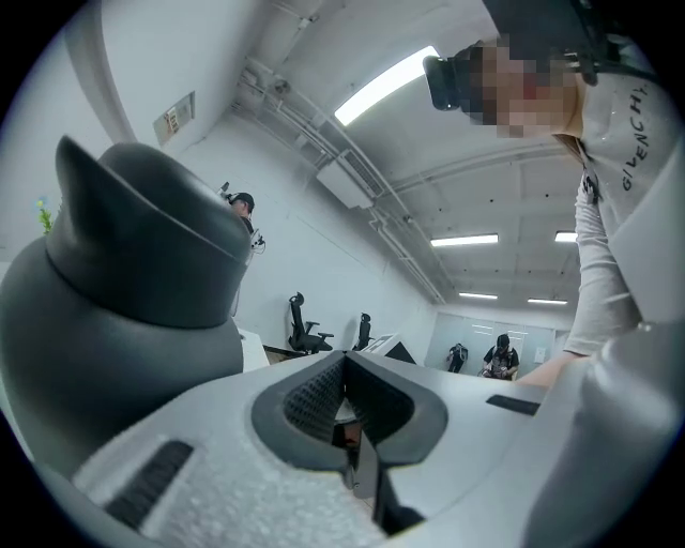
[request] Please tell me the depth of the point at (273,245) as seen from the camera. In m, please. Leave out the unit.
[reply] 2.40
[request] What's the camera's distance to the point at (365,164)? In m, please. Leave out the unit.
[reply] 2.41
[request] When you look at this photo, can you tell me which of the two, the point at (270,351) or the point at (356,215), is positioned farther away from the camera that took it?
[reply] point at (356,215)
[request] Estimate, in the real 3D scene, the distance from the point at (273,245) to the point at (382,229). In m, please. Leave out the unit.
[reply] 2.14
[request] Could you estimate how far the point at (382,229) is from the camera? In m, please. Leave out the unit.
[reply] 3.24
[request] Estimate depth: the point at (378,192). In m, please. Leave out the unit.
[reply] 2.62
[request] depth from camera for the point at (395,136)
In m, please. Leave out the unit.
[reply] 1.94
